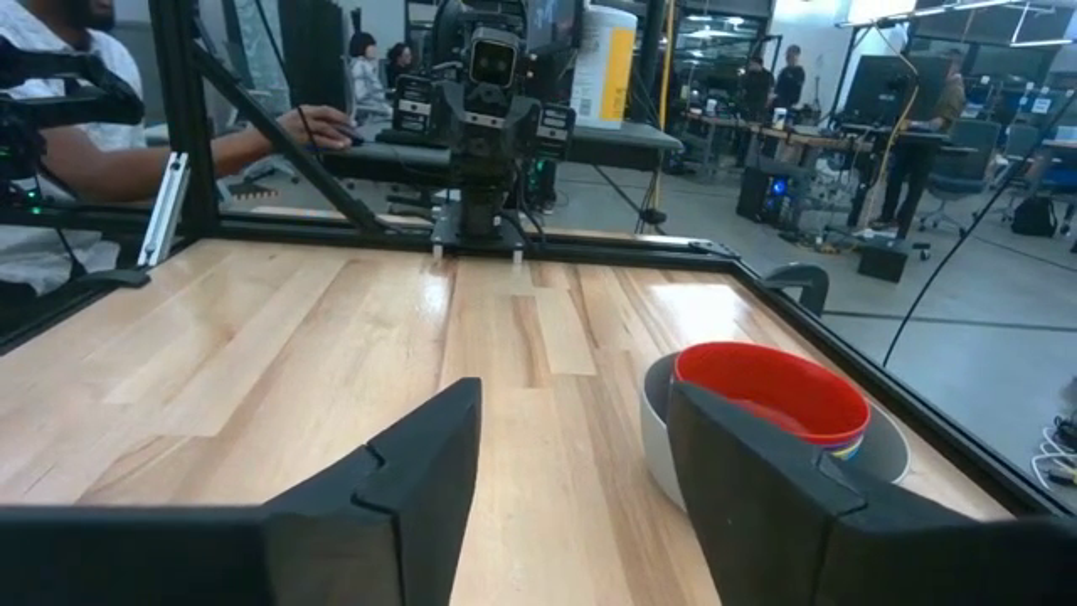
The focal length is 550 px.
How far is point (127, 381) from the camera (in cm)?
40.8
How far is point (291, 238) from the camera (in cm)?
73.4
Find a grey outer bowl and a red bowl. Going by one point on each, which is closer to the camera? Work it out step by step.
Grey outer bowl: pixel (880, 460), depth ≈ 32.3 cm
Red bowl: pixel (779, 386), depth ≈ 38.7 cm
Comparison: 32.3 < 38.7
Closer to the camera: grey outer bowl
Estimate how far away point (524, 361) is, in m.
0.50
